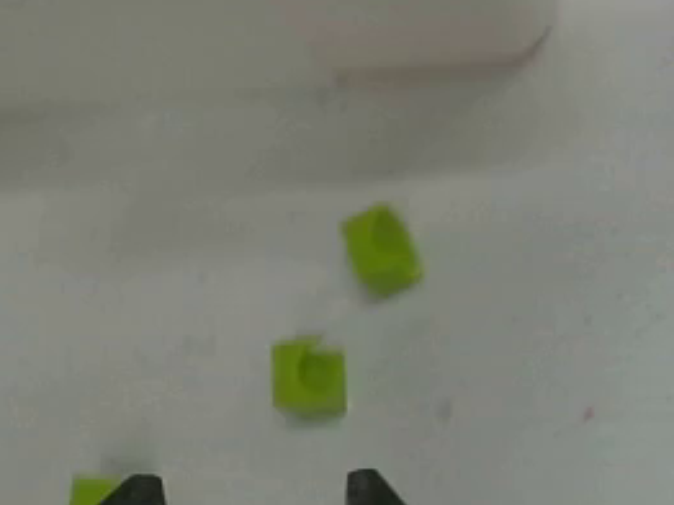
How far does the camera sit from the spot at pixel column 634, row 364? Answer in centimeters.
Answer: Roughly 22.3 centimeters.
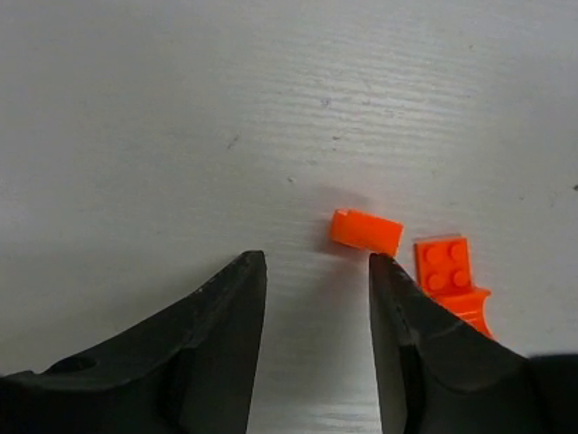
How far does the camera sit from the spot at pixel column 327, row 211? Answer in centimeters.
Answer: Roughly 15.9 centimeters.
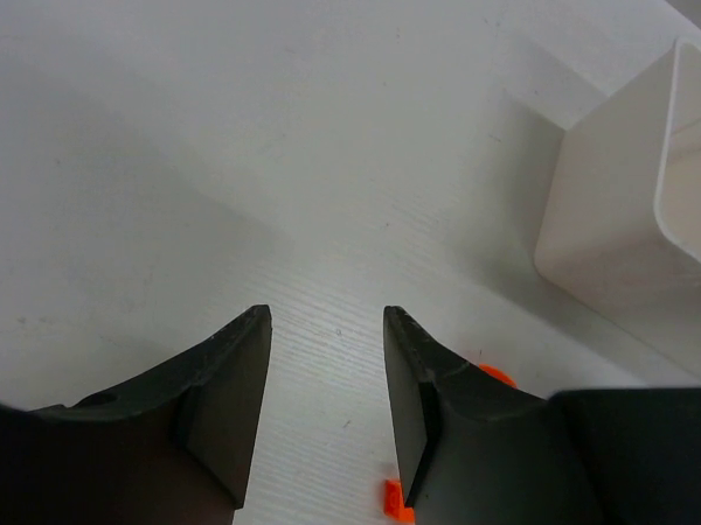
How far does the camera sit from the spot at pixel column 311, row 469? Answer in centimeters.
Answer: Roughly 21.3 centimeters.
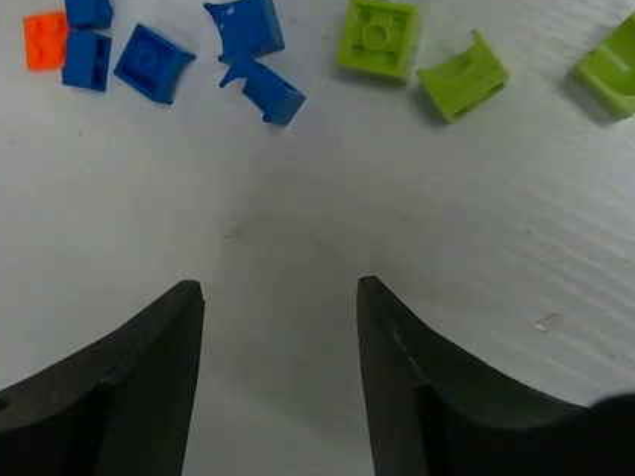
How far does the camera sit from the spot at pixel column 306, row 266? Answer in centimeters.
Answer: Roughly 16.2 centimeters.
